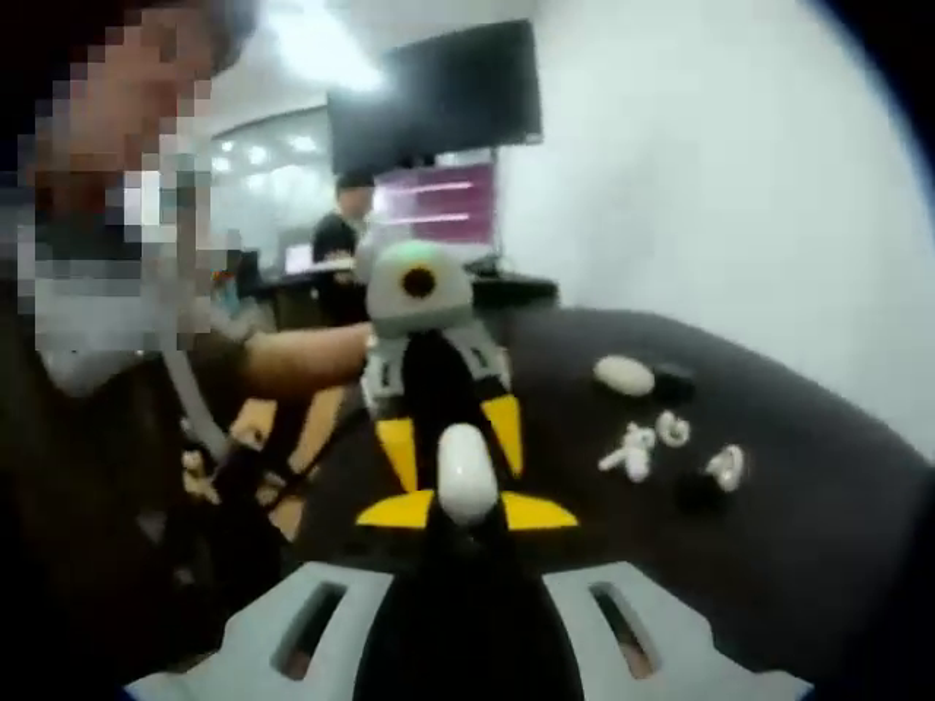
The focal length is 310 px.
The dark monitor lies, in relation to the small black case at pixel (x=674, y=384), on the left side of it in the image.
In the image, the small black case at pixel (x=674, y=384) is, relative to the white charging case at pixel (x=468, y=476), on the right.
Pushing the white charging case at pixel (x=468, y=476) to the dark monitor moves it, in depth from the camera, farther
